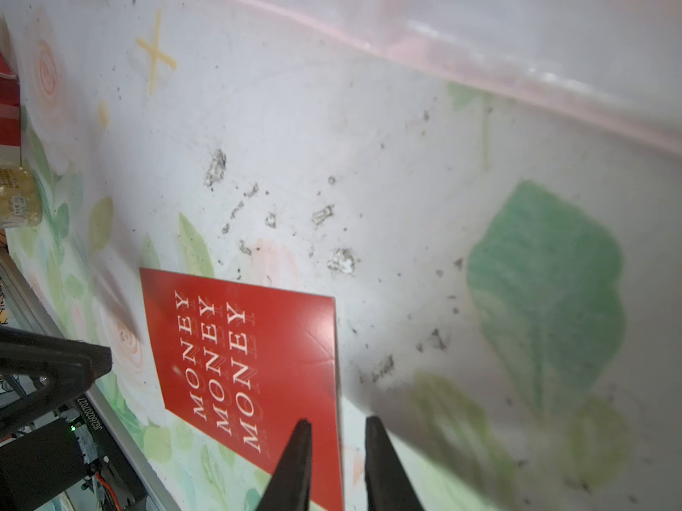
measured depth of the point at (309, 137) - 3.8 inches.
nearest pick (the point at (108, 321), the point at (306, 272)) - The point at (306, 272).
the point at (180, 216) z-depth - 5.7 inches.
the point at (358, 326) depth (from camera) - 4.0 inches.
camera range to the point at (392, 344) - 3.7 inches.
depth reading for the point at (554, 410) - 2.9 inches.
